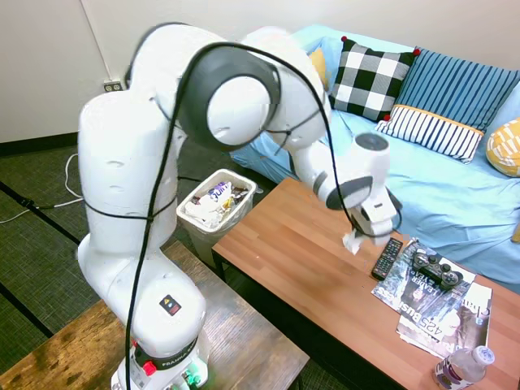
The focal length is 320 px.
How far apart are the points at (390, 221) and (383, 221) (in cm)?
1.6
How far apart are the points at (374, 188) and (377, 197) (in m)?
0.028
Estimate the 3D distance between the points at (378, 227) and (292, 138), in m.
0.373
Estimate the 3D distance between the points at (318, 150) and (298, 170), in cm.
6.0
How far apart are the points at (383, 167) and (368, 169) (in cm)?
4.5
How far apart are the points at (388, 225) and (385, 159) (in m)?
0.164
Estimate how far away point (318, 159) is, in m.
0.673
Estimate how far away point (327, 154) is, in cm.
67.8
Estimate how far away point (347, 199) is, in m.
0.642
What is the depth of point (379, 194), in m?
0.724
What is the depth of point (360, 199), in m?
0.665
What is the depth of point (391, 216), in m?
0.725
